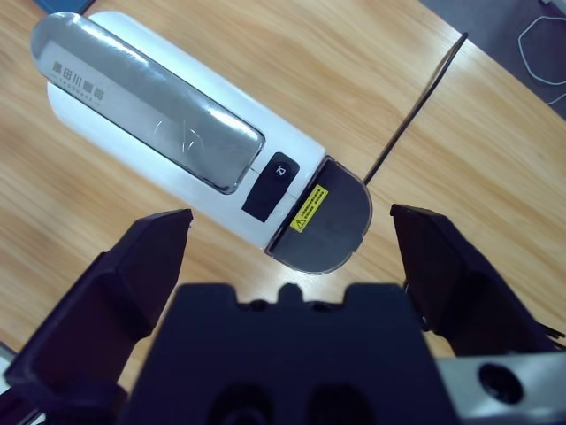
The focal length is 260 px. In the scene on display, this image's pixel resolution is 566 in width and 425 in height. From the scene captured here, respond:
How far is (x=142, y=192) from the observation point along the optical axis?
391 mm

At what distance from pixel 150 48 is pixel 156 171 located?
85mm

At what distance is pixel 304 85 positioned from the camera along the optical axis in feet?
1.28

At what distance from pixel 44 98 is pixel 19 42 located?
99 mm

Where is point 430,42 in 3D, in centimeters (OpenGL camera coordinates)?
(21.2, 27.5, -39.2)

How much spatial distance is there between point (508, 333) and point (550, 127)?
1.766 feet

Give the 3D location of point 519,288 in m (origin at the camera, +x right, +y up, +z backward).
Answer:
(0.380, -0.106, -0.429)

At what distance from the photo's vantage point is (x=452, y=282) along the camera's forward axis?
3.09 inches

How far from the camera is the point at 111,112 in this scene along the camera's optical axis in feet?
0.57

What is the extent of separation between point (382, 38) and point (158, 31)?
32.8 centimetres

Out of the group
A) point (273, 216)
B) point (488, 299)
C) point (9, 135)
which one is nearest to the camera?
point (488, 299)

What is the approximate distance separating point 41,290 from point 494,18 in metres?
1.81

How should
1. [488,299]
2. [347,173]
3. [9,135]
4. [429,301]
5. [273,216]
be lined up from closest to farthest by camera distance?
[488,299] < [429,301] < [273,216] < [347,173] < [9,135]

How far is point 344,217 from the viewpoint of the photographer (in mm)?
238

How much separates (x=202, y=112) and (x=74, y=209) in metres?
0.34

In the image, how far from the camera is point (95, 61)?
0.17 m

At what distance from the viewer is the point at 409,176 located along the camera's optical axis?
0.41 meters

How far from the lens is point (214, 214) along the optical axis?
7.81 inches

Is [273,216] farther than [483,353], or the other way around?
[273,216]

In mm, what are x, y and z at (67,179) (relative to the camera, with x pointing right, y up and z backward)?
(-329, 67, -384)

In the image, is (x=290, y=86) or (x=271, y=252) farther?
(x=290, y=86)

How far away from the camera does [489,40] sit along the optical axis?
1136mm
